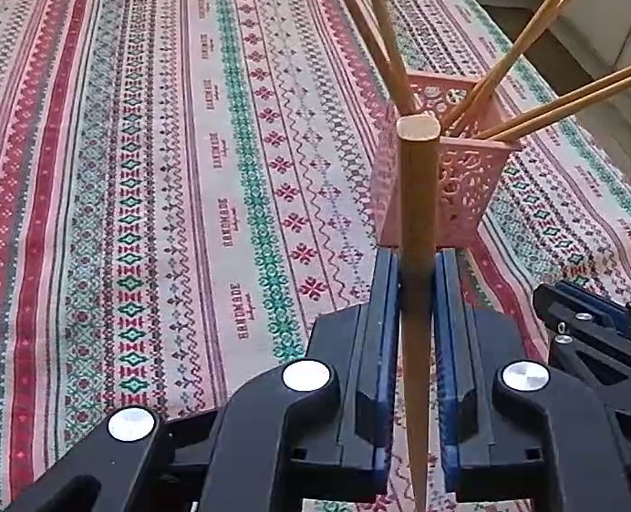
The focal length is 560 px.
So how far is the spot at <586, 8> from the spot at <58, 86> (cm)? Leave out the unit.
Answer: 113.8
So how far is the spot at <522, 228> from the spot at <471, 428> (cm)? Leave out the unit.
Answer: 37.3
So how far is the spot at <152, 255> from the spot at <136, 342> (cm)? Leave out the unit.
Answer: 6.3
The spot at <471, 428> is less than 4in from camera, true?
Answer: yes
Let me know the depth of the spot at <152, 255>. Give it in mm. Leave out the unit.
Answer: 364
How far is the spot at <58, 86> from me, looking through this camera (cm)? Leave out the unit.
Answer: 44.7
